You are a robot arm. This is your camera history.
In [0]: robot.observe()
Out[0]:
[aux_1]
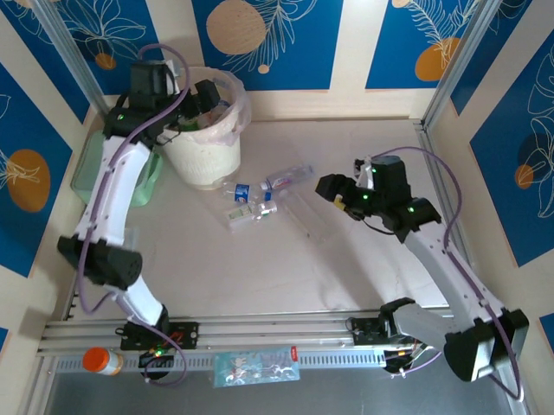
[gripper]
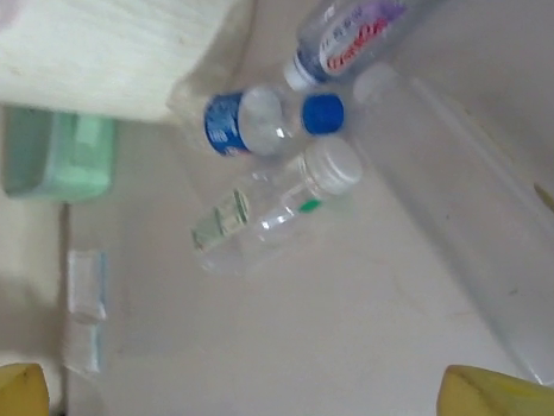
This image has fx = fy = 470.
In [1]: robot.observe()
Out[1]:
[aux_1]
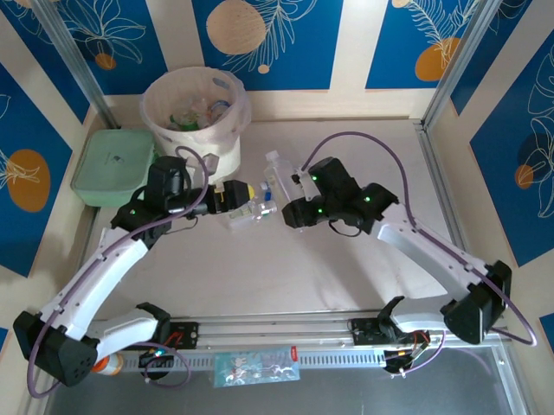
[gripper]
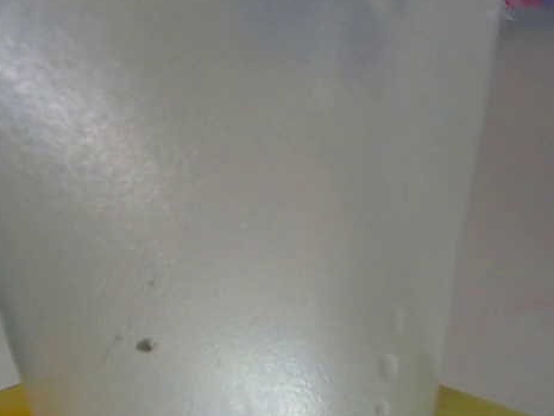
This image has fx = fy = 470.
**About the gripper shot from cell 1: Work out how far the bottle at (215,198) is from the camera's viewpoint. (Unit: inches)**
2.2 inches, roughly.

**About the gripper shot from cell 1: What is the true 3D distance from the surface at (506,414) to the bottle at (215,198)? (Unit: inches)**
Roughly 2.2 inches in a straight line.

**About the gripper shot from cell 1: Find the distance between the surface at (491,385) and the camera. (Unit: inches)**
Looks like 10.6 inches.

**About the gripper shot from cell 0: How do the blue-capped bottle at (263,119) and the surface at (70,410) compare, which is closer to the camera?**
The blue-capped bottle at (263,119) is nearer.

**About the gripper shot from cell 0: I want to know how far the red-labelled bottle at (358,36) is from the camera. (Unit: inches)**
12.2 inches from the camera.

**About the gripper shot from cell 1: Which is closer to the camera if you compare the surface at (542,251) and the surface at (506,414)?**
Pretty sure it's the surface at (506,414).

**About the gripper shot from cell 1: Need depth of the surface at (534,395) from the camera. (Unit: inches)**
That's 10.4 inches.

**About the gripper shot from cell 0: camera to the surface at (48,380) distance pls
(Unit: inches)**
Estimated at 29.5 inches.

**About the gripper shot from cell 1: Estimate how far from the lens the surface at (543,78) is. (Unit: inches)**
That's 11.6 inches.

